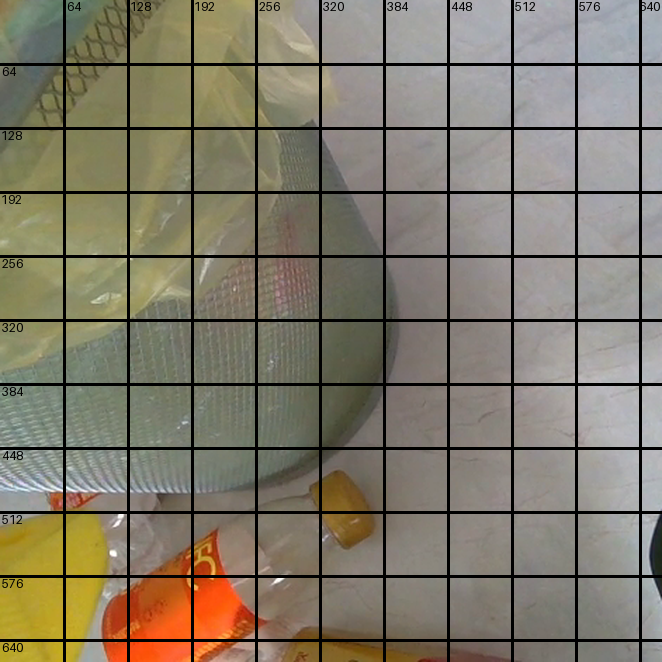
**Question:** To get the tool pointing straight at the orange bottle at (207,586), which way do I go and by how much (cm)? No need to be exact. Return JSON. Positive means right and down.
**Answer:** {"right_cm": -9, "down_cm": 17}

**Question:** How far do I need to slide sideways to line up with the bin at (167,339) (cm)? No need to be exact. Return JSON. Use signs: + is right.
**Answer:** {"right_cm": -6}

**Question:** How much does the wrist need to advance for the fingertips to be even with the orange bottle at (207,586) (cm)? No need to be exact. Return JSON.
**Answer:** {"estimate_cm": 12}

